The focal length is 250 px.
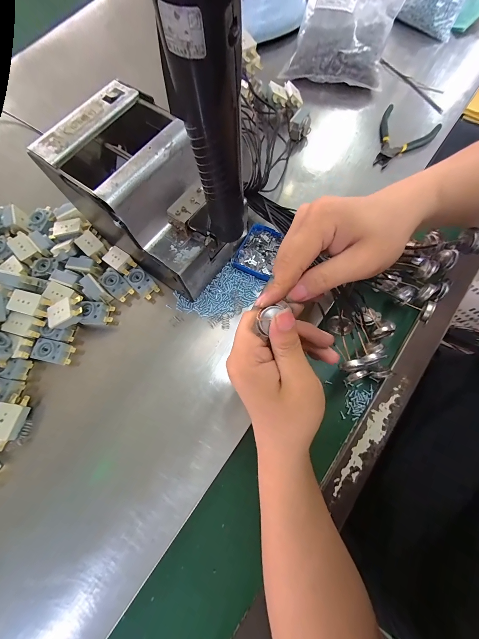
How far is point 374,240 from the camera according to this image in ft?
0.590

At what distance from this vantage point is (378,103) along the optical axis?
1.455 feet

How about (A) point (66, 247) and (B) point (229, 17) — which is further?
(A) point (66, 247)

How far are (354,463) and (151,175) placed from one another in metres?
0.374

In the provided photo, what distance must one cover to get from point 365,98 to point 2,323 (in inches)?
26.48

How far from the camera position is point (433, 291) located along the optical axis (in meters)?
0.292

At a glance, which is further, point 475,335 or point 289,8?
point 475,335

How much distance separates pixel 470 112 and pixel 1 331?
0.802 meters

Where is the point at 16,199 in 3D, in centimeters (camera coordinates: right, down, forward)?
(-47.9, -25.7, 54.1)

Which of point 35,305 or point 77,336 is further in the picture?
point 77,336

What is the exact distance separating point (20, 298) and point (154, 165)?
0.238 meters

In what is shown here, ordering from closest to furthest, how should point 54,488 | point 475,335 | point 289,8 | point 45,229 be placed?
point 54,488
point 45,229
point 289,8
point 475,335

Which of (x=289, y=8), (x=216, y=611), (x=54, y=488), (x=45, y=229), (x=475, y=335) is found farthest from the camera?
(x=475, y=335)

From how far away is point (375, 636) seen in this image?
192 millimetres

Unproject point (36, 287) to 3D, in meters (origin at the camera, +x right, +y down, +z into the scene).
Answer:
(-0.267, -0.042, 0.331)

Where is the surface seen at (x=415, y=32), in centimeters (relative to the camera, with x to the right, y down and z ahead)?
(35.4, -57.8, 50.6)

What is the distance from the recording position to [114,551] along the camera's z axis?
0.260 meters

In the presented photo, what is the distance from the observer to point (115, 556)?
25.8cm

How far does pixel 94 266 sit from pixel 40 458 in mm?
246

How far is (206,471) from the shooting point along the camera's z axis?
27.4 centimetres

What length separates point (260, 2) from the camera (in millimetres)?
472

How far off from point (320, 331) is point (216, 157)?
148mm

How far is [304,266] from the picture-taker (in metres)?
0.184
